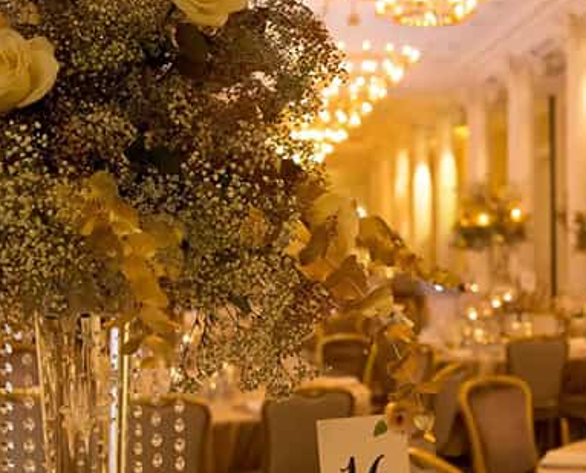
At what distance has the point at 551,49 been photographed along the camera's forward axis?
16262mm

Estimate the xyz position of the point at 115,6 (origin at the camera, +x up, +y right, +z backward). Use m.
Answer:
(0.28, -0.21, -1.37)

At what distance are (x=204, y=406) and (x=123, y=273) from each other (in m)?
3.65

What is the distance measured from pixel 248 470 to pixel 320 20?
14.5 ft

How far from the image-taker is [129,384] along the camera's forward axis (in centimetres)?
155

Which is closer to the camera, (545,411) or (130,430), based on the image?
(130,430)

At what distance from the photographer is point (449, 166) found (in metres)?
23.8

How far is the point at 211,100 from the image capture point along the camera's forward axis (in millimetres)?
1404

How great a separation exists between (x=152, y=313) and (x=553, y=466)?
3.14 metres

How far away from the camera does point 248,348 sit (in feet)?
4.69

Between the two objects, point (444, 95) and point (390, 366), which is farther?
point (444, 95)

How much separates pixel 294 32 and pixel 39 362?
54 cm

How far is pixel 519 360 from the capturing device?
25.1 feet

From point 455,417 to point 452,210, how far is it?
15.9 meters

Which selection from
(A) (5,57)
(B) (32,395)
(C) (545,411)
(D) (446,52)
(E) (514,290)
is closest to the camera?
(A) (5,57)

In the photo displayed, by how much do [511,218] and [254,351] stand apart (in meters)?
12.3

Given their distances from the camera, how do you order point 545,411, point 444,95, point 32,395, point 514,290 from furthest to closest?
point 444,95 > point 514,290 > point 545,411 > point 32,395

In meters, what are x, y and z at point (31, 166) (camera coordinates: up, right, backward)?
(0.08, -0.30, -1.30)

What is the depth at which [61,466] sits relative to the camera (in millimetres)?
1487

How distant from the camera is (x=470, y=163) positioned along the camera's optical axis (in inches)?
800

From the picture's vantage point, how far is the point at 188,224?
4.42 ft

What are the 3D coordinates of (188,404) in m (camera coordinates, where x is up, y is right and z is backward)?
(-0.74, -0.45, -4.95)

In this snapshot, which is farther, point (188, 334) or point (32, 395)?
point (32, 395)
